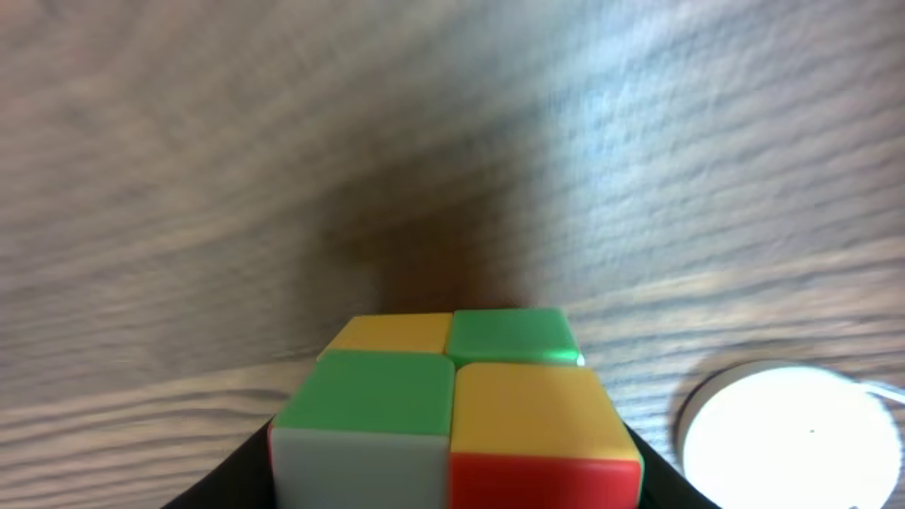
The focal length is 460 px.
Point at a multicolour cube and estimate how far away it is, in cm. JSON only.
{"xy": [403, 433], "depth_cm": 6.3}
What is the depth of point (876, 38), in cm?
10.8
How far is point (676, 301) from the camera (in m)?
0.125
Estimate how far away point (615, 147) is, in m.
0.119
